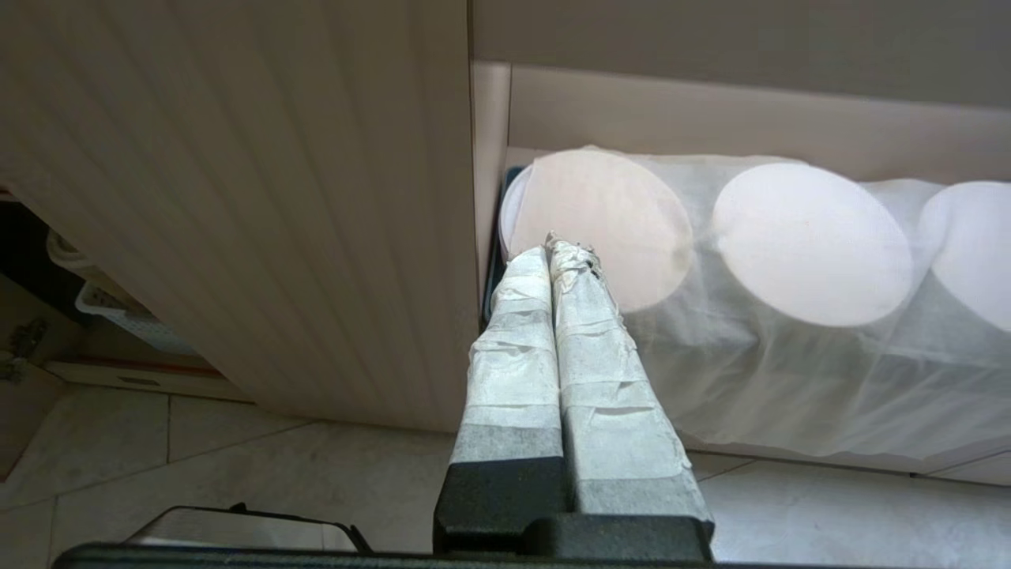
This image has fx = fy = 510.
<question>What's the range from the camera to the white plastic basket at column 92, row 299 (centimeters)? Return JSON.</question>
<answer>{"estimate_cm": 79.7}</answer>
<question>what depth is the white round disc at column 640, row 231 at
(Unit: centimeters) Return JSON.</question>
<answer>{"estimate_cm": 62.5}</answer>
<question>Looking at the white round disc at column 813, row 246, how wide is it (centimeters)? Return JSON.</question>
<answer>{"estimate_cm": 24.2}</answer>
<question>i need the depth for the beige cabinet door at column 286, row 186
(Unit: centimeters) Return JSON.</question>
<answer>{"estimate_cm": 37.5}</answer>
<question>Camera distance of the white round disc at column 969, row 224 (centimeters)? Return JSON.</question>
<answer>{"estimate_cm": 62.9}</answer>
